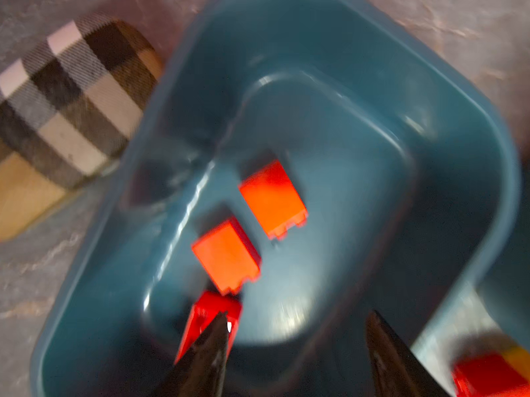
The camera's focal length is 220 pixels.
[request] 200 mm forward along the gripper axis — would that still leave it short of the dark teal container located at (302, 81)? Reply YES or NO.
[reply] NO
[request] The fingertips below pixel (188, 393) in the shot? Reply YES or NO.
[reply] NO
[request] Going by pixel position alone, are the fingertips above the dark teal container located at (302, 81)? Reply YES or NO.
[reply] NO
